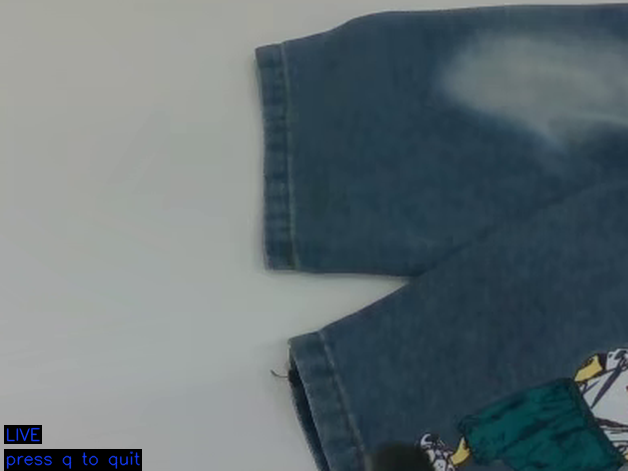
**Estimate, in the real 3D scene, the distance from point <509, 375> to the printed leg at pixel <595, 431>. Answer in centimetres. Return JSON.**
{"value_cm": 4.8}

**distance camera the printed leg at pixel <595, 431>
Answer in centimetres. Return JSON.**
{"value_cm": 47.0}

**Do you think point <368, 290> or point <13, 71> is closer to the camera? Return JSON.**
{"value": "point <368, 290>"}

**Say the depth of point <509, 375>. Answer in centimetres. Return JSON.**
{"value_cm": 49.1}

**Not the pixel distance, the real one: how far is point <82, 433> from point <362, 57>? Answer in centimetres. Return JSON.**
{"value_cm": 30.8}

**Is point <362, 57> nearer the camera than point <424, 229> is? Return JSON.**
{"value": false}

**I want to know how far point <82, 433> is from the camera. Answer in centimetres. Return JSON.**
{"value_cm": 48.9}

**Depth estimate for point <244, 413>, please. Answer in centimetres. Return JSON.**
{"value_cm": 49.9}

